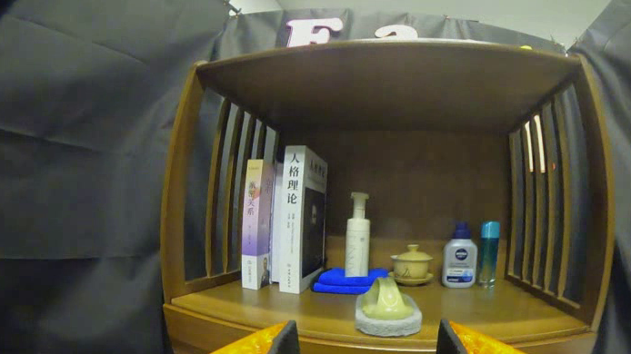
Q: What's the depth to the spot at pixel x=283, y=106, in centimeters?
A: 56.0 centimeters
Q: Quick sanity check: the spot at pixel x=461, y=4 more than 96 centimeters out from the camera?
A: Yep
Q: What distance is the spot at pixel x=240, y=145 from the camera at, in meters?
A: 0.565 meters
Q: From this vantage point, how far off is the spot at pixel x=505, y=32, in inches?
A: 52.6 inches
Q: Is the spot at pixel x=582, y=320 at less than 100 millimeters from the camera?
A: Nope
